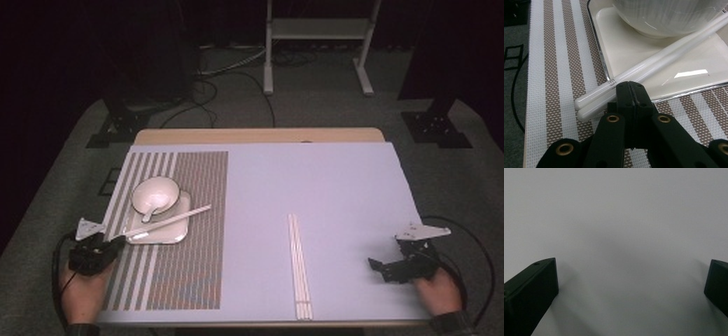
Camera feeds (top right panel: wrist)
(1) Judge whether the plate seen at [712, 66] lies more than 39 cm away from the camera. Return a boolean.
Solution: False
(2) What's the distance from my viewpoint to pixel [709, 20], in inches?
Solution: Around 5.0 in
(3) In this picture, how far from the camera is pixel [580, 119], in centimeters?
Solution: Around 9.8 cm
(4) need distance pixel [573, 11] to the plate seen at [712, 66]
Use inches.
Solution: Around 6.8 in
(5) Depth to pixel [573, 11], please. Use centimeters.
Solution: Around 19.2 cm
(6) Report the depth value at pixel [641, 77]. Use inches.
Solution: Around 5.3 in
